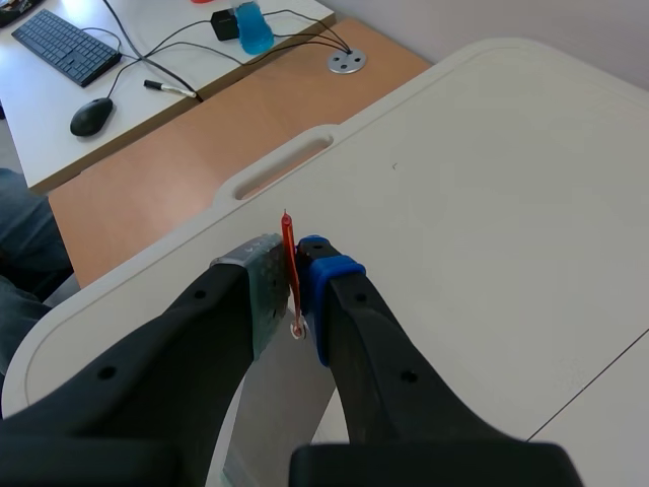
**Trimming the image from the top edge downward, which of the mouse at pixel (91,117) or the blue liquid at pixel (256,35) stays visible longer?
[1] the blue liquid [2] the mouse**
2

**In the camera view, does sliding the mouse at pixel (91,117) away from the blue liquid at pixel (256,35) mean moving it left or right?
[1] left [2] right**
1

**Reading the picture as a north-up map, is the mouse at pixel (91,117) further north than the blue liquid at pixel (256,35)?
[1] no [2] yes**
1

**If I put my fingers on the left side of the mouse at pixel (91,117), from the camera's view, are they between the mouse at pixel (91,117) and the blue liquid at pixel (256,35)?
[1] no [2] yes**
1

